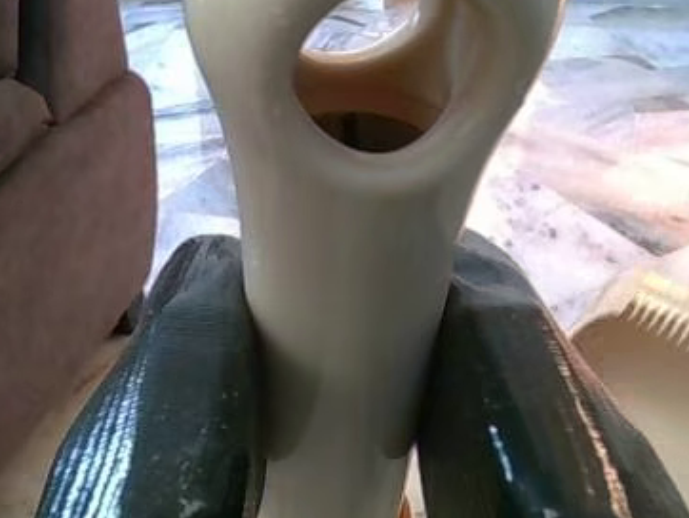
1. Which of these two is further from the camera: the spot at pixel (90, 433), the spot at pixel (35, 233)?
the spot at pixel (35, 233)
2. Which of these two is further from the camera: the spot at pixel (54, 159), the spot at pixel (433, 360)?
the spot at pixel (54, 159)
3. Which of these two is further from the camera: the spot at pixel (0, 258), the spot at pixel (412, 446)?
the spot at pixel (0, 258)
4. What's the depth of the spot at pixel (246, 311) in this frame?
roughly 77mm
